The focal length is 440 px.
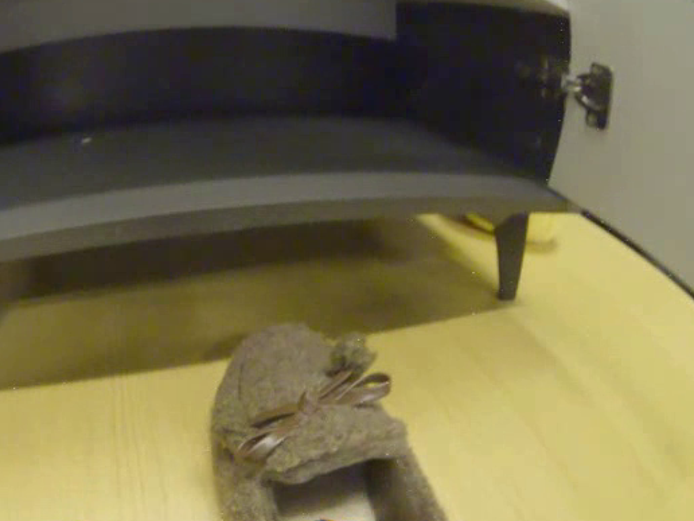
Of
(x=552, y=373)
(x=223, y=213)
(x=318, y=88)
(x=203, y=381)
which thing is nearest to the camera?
(x=223, y=213)

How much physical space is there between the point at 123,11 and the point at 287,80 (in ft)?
0.61

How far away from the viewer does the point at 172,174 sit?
234mm

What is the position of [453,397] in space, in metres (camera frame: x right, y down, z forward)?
(0.077, 0.098, 0.270)

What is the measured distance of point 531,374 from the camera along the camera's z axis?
0.999 feet

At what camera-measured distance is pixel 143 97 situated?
1.181 ft

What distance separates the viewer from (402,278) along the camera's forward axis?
39.1cm

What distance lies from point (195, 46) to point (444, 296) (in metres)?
0.35

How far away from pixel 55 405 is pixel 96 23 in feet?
1.22

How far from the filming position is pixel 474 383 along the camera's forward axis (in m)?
0.29

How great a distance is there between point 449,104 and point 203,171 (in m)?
0.29

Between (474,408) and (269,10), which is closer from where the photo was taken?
(474,408)

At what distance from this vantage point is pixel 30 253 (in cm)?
16.0

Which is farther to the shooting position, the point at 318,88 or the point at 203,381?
the point at 318,88

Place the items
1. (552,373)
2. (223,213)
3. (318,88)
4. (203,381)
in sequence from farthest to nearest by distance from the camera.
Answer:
(318,88)
(552,373)
(203,381)
(223,213)

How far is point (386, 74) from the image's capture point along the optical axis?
0.47m

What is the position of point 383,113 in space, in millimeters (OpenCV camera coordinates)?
(56, -196, 489)

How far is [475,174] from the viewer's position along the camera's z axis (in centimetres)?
31.4

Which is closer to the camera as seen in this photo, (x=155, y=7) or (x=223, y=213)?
(x=223, y=213)

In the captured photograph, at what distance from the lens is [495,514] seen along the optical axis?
19.4 centimetres

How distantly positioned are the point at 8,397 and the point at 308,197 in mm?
231

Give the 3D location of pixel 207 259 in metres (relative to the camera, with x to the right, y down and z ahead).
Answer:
(-0.123, -0.002, 0.367)

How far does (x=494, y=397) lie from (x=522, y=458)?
5.5 cm
